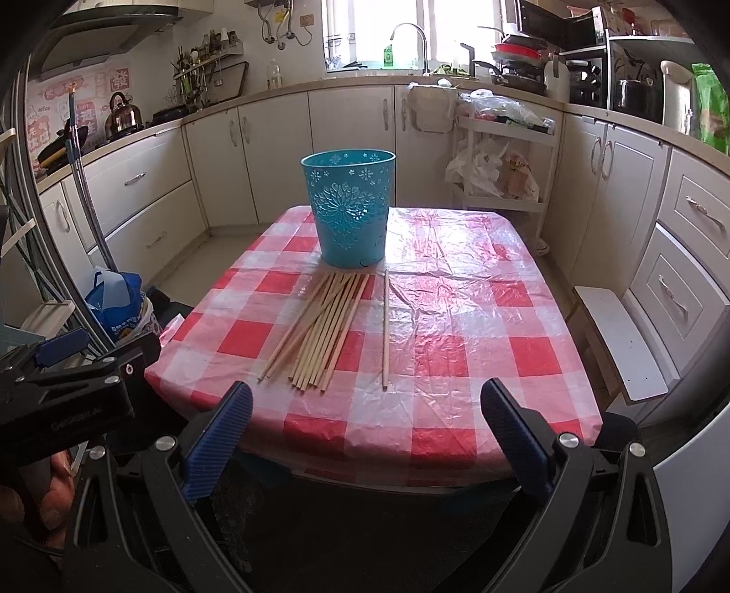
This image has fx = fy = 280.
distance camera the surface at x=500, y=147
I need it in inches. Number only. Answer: 31.7
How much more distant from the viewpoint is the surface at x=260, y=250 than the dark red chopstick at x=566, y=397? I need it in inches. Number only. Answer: no dark red chopstick in view
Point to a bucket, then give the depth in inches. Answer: x=349, y=212, 13.8 inches
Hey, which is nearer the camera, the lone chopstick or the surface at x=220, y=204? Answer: lone chopstick
